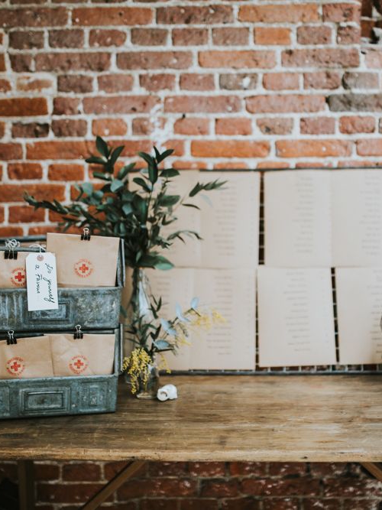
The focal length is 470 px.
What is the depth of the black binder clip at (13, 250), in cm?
133.9
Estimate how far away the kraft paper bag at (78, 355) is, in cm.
136.3
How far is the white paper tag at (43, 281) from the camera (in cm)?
134.4
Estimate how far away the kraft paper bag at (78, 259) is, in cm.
139.2
